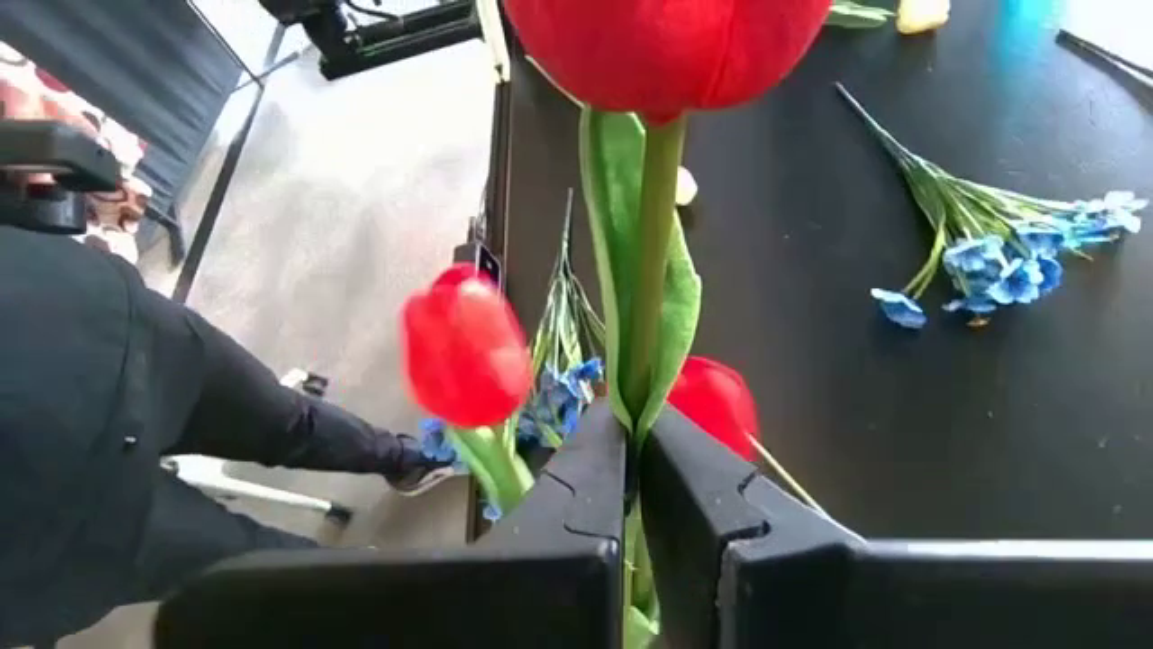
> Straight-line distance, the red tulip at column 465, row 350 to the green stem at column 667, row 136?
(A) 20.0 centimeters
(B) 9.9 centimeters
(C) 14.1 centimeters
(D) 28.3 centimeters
B
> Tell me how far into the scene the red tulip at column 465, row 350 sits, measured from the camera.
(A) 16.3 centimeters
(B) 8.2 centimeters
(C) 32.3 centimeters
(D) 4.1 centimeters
A
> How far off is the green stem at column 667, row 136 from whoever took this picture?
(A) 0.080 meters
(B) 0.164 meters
A
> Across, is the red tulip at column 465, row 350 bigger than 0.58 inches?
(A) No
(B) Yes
B
